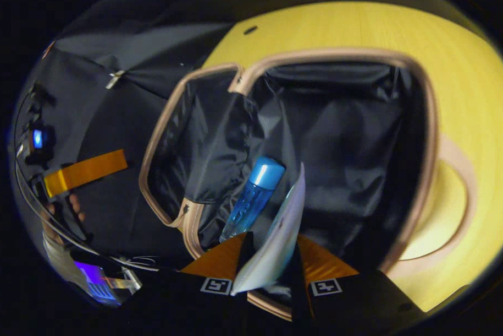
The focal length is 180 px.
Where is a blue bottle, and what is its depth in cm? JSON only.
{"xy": [252, 200], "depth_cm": 20.8}
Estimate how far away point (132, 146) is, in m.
0.706
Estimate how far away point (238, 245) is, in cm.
11.3
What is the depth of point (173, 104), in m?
0.359
